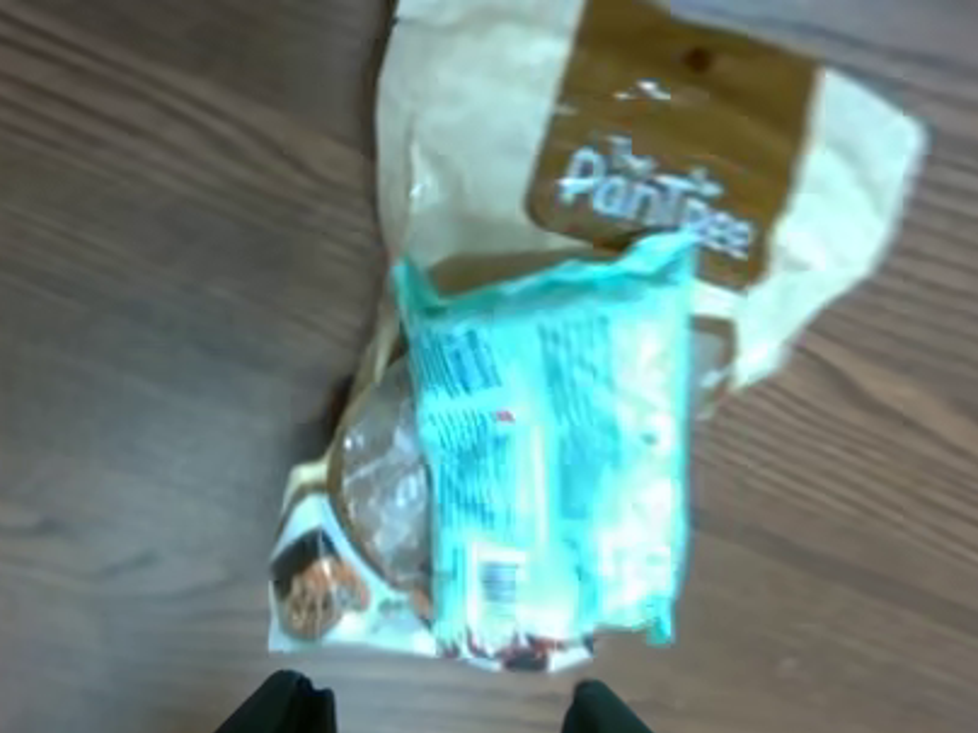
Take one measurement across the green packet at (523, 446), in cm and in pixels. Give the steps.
Physical size ≈ 7.5 cm
Edge pixels: (425, 453), (686, 436)
Size in pixels = sqrt((686 - 425)^2 + (453 - 436)^2) = 262 px
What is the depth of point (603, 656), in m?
0.323
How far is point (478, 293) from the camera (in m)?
0.202
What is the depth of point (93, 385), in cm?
25.9
